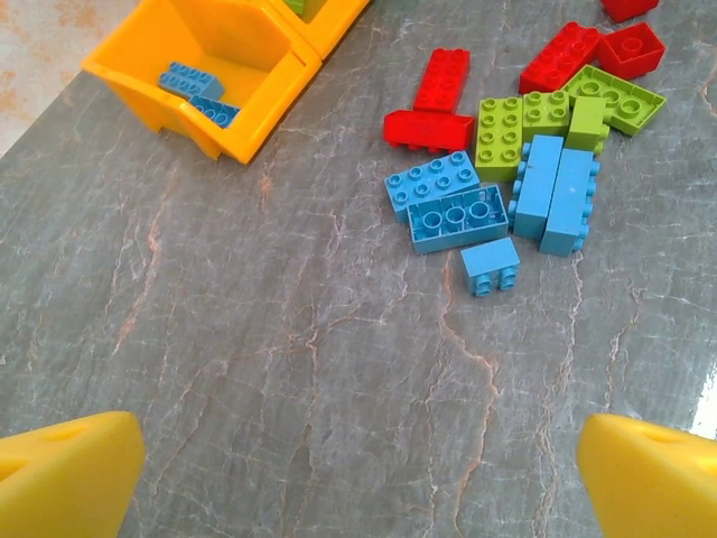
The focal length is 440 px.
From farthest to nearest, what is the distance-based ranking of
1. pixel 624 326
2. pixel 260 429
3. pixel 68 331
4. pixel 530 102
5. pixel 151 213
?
pixel 151 213 → pixel 68 331 → pixel 530 102 → pixel 260 429 → pixel 624 326

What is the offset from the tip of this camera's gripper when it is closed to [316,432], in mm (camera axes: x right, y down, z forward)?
(-25, 71, 194)

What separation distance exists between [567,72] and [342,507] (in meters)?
0.35

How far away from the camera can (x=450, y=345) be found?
0.29 m

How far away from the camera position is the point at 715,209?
282 mm

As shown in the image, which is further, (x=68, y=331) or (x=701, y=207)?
(x=68, y=331)

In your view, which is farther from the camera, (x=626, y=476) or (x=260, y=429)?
(x=260, y=429)

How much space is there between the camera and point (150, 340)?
1.147 ft

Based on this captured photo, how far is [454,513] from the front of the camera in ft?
0.82

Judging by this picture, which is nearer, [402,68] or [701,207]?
[701,207]

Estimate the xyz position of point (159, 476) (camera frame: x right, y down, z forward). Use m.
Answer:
(-0.133, 0.143, 0.301)

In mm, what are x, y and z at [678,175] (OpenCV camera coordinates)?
(221, -64, 297)

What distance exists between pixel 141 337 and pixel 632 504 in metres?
0.35

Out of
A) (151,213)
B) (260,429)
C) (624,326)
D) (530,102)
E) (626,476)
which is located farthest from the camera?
(151,213)

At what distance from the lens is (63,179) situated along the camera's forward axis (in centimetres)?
46.0

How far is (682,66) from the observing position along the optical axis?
330 mm

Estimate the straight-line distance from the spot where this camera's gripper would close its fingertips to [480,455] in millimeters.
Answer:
195

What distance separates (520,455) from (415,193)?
0.19m

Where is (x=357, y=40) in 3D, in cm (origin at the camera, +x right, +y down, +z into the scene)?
(0.5, -22.6, 43.2)

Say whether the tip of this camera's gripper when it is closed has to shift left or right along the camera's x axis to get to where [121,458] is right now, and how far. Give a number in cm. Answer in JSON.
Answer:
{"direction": "left", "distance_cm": 4.7}

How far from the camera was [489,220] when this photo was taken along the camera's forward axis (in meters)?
0.30

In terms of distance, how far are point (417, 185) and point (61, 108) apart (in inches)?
17.92

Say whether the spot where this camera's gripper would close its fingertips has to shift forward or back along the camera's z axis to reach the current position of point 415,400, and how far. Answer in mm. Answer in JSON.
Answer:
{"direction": "forward", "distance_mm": 187}

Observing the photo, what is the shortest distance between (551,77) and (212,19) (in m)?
0.31

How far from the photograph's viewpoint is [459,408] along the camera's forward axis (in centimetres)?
27.2

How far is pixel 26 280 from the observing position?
16.22 inches

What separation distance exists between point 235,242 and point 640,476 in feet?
1.09
